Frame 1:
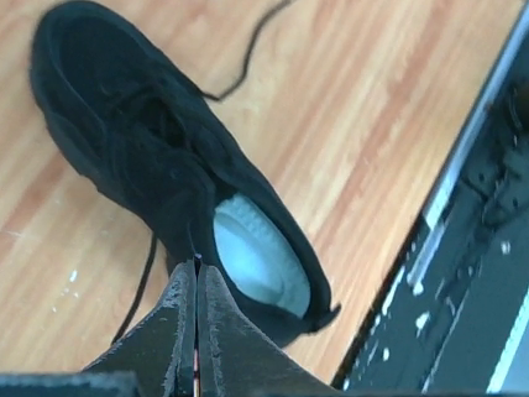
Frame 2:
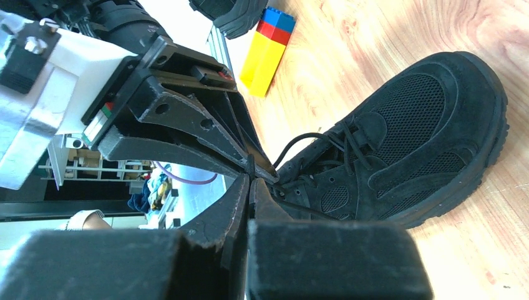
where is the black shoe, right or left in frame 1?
left
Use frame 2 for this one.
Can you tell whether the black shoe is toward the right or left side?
right
